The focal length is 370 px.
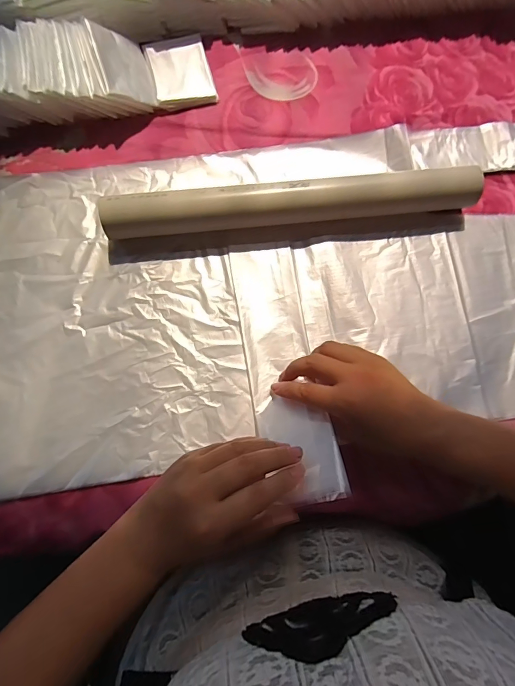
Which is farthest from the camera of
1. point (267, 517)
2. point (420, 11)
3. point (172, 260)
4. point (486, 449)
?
point (420, 11)

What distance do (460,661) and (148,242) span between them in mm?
379

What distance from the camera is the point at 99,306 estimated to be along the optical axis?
353mm

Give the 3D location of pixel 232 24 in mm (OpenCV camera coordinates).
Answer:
(-28, -353, 408)

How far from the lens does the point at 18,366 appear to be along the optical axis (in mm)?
338

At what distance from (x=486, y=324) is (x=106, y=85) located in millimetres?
432

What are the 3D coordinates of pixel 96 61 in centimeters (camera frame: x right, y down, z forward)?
(-15.4, -26.9, 35.1)

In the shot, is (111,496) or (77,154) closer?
(111,496)

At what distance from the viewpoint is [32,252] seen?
1.178ft

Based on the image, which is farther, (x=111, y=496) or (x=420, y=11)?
(x=420, y=11)

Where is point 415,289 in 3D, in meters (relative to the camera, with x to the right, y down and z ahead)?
(0.156, -0.052, 0.363)

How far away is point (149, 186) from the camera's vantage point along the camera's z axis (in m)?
0.375

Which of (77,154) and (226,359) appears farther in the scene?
(77,154)

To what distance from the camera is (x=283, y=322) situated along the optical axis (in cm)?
35.3

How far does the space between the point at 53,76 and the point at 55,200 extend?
114 millimetres

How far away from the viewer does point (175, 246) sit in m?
0.362

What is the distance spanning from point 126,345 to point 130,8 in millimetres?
346

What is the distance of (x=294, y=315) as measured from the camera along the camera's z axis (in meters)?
0.354

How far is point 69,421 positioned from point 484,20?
61.9cm

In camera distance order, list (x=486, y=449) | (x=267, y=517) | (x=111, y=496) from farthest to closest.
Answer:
(x=111, y=496) → (x=486, y=449) → (x=267, y=517)

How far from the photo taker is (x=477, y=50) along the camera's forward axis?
1.360ft

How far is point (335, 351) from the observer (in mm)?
302

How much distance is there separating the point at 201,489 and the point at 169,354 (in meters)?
0.145
